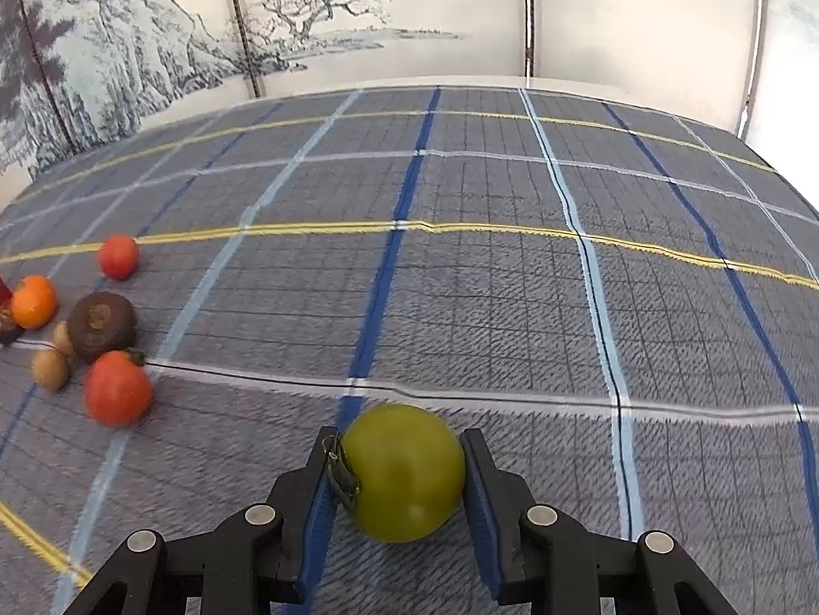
If the picture were mirrored vertically, on which side of the green tomato at (405, 458) would the red tomato at (119, 254) show up, right or left?

left

Suppose the image is cut in two down the middle and only the right piece is saved. Is the dark round fruit at (100, 325) in the saved piece?

no

If the camera moved only as far as the green tomato at (405, 458) is away, would it still fall short of the dark round fruit at (100, 325)?

yes

If the green tomato at (405, 458) tows the red tomato at (119, 254) behind it, which way is the pair heading in the image, left or right?

right

Trimming the image from the top edge downward, which of the red tomato at (119, 254) or the green tomato at (405, 458) stays visible longer?

the green tomato

